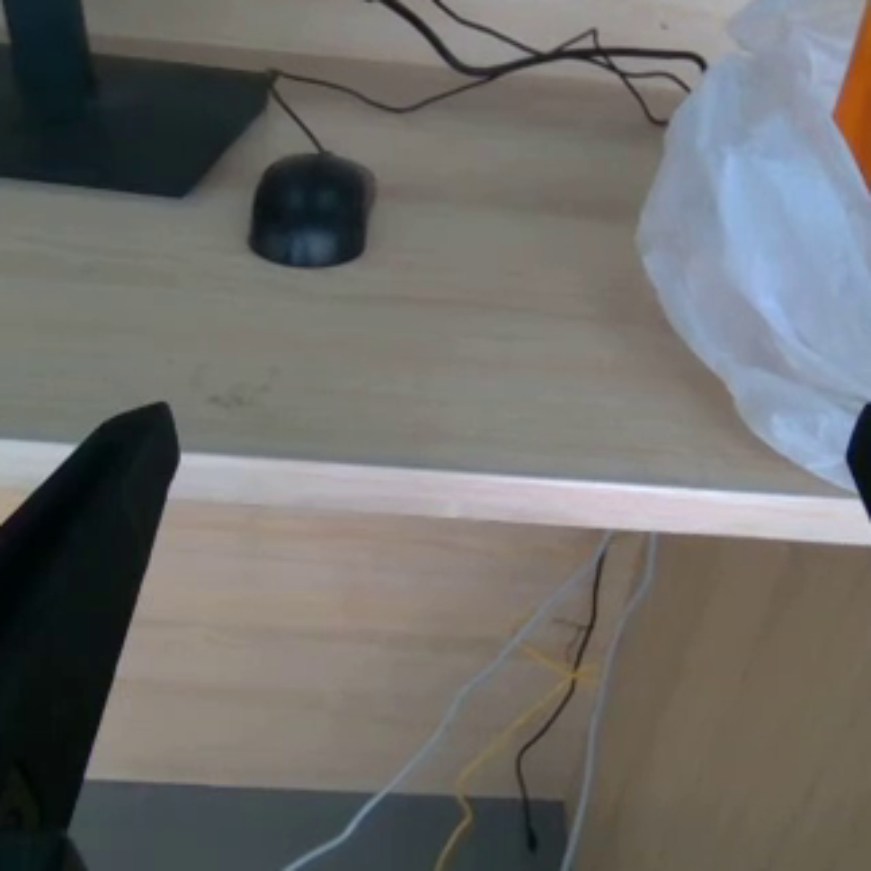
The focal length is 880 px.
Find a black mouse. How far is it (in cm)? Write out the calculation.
Pixel: (314, 208)
Edges: (252, 210), (370, 210)
Span in the image = 370 - 252 = 118 px
True span ≈ 5.0 cm
Depth = focal length * true span / span in the image = 880 * 5.0 / 118 = 37.3 cm
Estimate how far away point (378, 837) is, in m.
1.083
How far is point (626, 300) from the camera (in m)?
0.374
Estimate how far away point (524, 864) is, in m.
1.077
